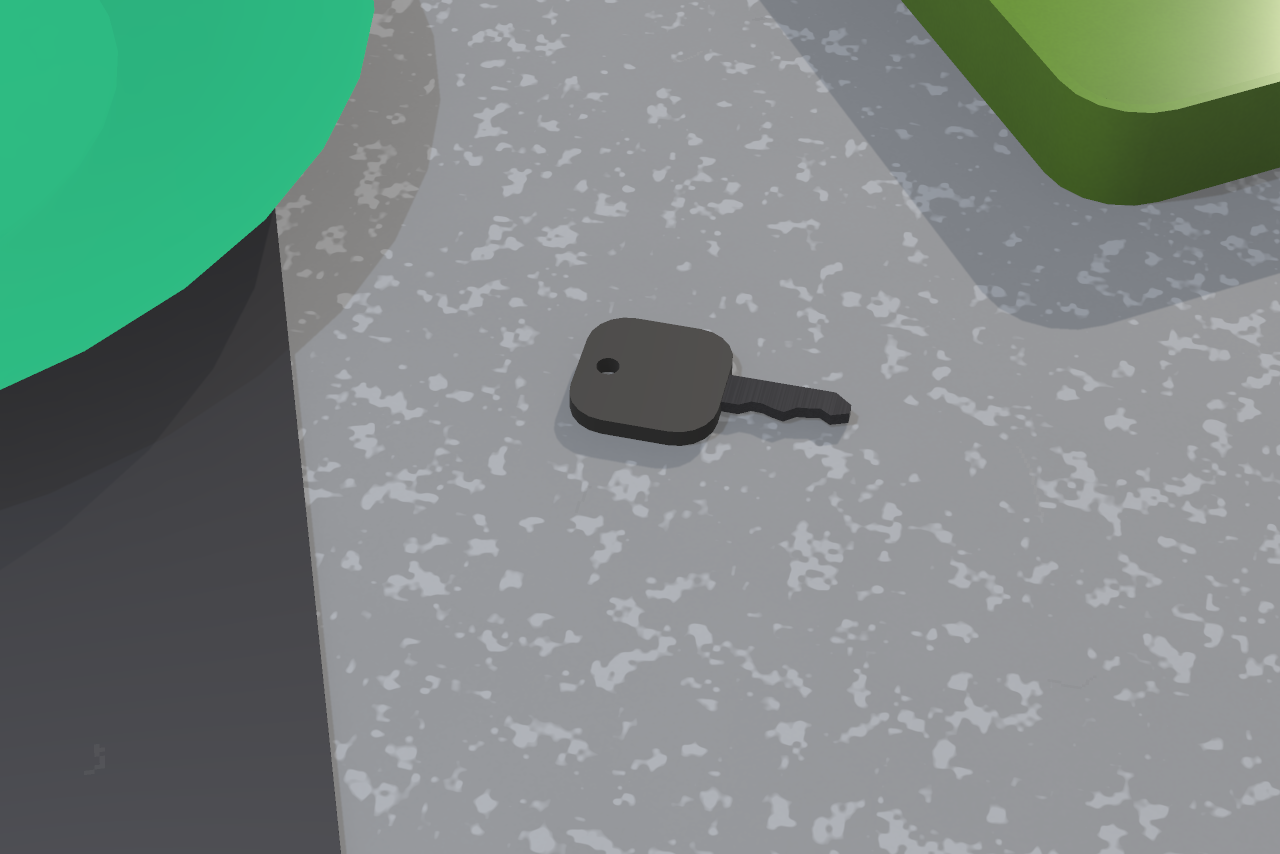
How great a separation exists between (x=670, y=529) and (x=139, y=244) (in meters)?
0.105

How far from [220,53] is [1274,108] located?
197 mm

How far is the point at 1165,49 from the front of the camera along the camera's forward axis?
1.573ft

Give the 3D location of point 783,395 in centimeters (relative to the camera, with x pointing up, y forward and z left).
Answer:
(0.5, 41.1, -2.4)

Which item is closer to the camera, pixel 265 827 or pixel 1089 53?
pixel 265 827

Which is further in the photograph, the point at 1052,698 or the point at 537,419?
the point at 537,419

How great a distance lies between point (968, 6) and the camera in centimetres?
46.8

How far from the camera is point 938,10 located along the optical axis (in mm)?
480

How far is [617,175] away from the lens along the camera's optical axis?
45.6 cm

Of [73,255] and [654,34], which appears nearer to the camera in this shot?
[73,255]

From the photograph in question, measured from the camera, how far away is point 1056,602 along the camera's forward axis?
0.383 m

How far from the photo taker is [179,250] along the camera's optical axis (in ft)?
1.341

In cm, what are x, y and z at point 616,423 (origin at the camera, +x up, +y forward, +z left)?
(0.1, 40.6, 0.4)

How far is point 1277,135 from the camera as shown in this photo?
1.483 feet

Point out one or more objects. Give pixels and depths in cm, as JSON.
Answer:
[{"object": "key", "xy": [677, 385], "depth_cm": 41.2}]

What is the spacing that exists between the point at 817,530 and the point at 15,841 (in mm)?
134

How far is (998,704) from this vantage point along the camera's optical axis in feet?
1.209

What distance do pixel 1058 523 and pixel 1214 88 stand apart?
0.392ft
